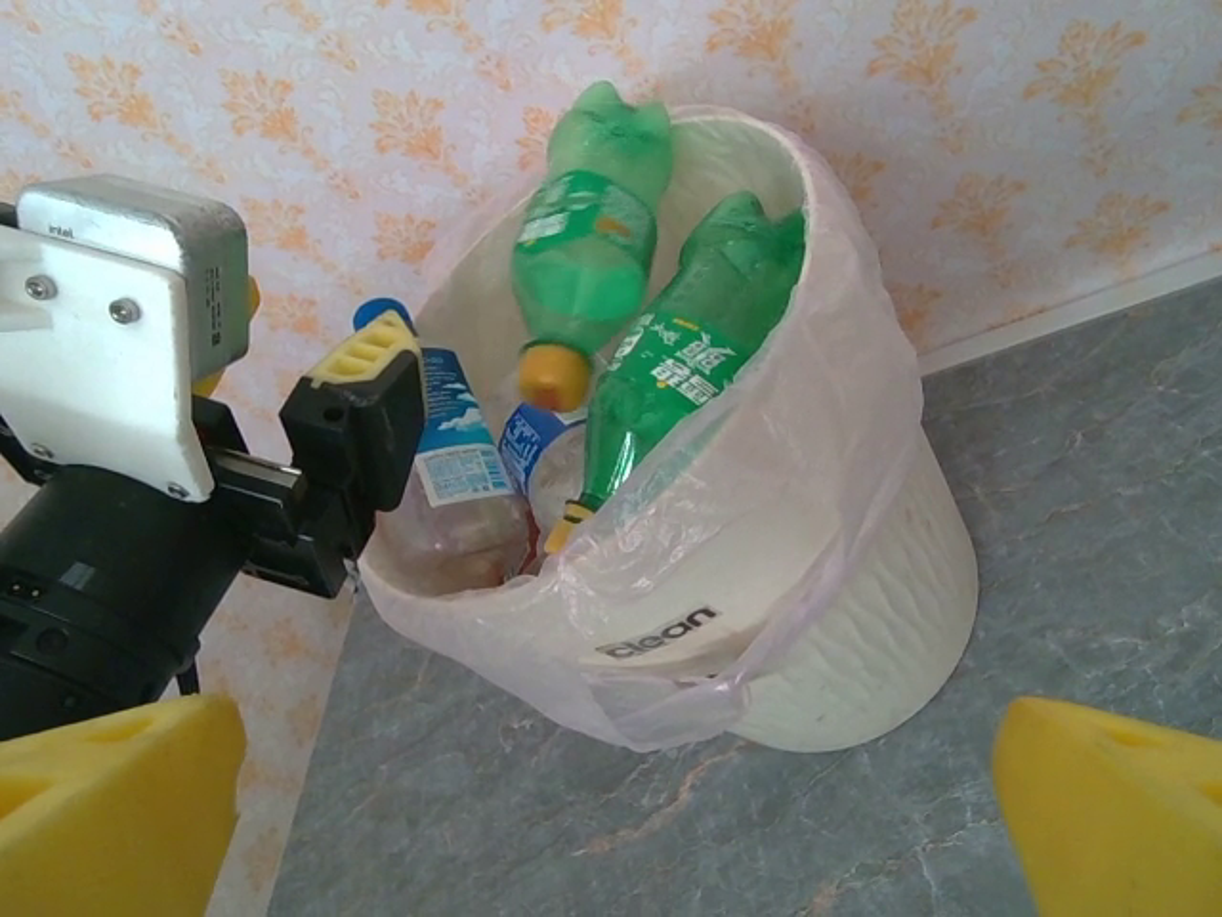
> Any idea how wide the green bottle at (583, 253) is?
5.7 centimetres
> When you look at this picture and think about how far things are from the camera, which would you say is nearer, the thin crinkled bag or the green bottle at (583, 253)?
the thin crinkled bag
